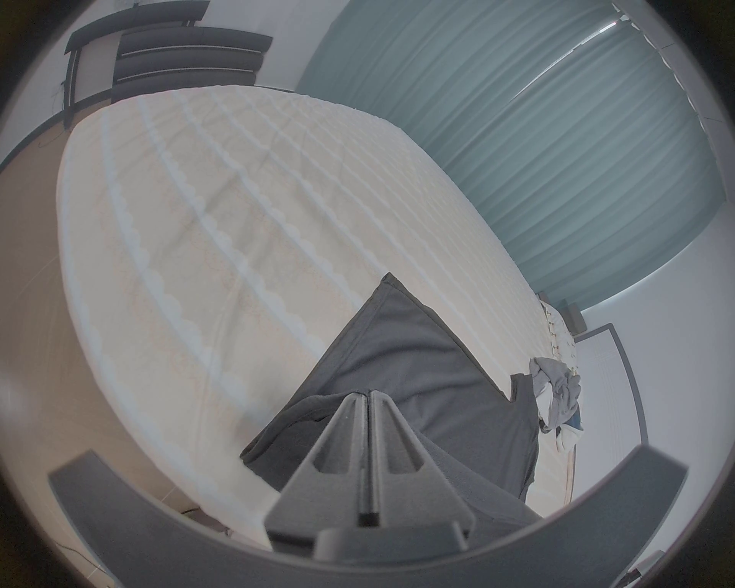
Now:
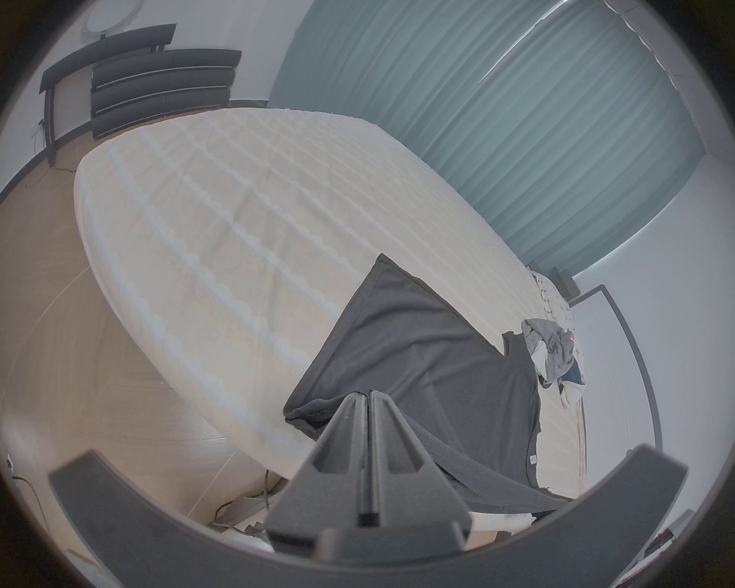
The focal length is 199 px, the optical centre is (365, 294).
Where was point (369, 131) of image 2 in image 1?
[392, 132]
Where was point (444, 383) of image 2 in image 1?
[443, 442]
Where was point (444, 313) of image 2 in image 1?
[454, 353]
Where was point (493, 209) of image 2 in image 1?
[508, 232]
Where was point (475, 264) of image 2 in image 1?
[490, 291]
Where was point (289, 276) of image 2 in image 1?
[262, 294]
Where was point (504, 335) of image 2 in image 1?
[513, 377]
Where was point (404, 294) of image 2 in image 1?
[410, 328]
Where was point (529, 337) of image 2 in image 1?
[536, 378]
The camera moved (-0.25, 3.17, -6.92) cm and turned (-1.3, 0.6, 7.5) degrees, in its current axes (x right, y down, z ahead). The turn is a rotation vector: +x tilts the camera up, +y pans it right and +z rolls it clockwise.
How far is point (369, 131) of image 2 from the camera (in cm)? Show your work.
Match in image 1: (392, 132)
Lens distortion: too large to triangulate
Depth: about 87.5 cm
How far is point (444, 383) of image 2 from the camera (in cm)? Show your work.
Match in image 1: (443, 442)
Lens distortion: too large to triangulate
Depth: about 28.0 cm
